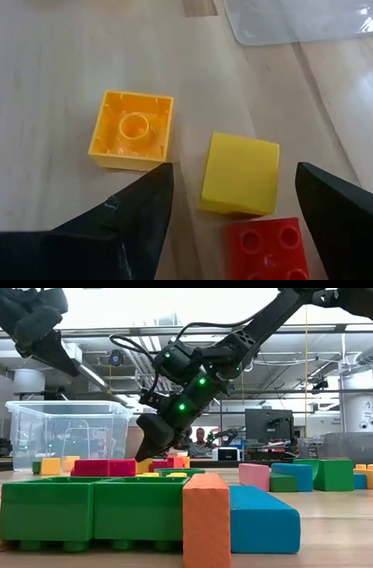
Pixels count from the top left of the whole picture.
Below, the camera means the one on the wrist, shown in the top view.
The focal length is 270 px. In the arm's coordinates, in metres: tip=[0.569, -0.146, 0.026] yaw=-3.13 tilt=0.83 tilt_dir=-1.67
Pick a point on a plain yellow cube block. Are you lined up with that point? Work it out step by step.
Plain yellow cube block: pixel (241, 173)
Spot straight below the gripper: (241, 176)
Offset right in the picture ≈ 0.000 m
Offset up in the picture ≈ 0.001 m
Picture right, in the arm's axes = (cos(yaw), sin(yaw)) = (cos(-3.13), sin(-3.13)) = (-1.000, -0.012)
Picture up, in the arm's axes = (-sin(yaw), cos(yaw)) = (0.012, -1.000)
Move = offset right × picture right + offset up × picture up = 0.000 × (-1.000, -0.012) + 0.001 × (0.012, -1.000) = (0.000, -0.001) m
New position = tip + move = (0.569, -0.146) + (0.000, -0.001) = (0.569, -0.147) m
Length of the move = √(0.000² + (-0.001)²) = 0.001 m
Lined up (within 0.02 m)? 0.001 < 0.02, so yes
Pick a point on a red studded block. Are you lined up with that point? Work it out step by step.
Red studded block: pixel (272, 246)
Spot straight below the gripper: (241, 176)
Offset right in the picture ≈ 0.014 m
Offset up in the picture ≈ -0.026 m
Picture right, in the arm's axes = (cos(yaw), sin(yaw)) = (cos(-3.13), sin(-3.13)) = (-1.000, -0.012)
Picture up, in the arm's axes = (-sin(yaw), cos(yaw)) = (0.012, -1.000)
Move = offset right × picture right + offset up × picture up = 0.014 × (-1.000, -0.012) + (-0.026) × (0.012, -1.000) = (-0.014, 0.026) m
New position = tip + move = (0.569, -0.146) + (-0.014, 0.026) = (0.555, -0.120) m
Length of the move = √((-0.014)² + 0.026²) = 0.030 m
Lined up (within 0.02 m)? 0.030 ≥ 0.02, so no
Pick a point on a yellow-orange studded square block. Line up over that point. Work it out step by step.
Yellow-orange studded square block: pixel (129, 128)
Spot straight below the gripper: (241, 176)
Offset right in the picture ≈ -0.049 m
Offset up in the picture ≈ 0.023 m
Picture right, in the arm's axes = (cos(yaw), sin(yaw)) = (cos(-3.13), sin(-3.13)) = (-1.000, -0.012)
Picture up, in the arm's axes = (-sin(yaw), cos(yaw)) = (0.012, -1.000)
Move = offset right × picture right + offset up × picture up = -0.049 × (-1.000, -0.012) + 0.023 × (0.012, -1.000) = (0.049, -0.022) m
New position = tip + move = (0.569, -0.146) + (0.049, -0.022) = (0.618, -0.168) m
Length of the move = √(0.049² + (-0.022)²) = 0.054 m
Lined up before moving (within 0.02 m)? 0.054 ≥ 0.02, so no
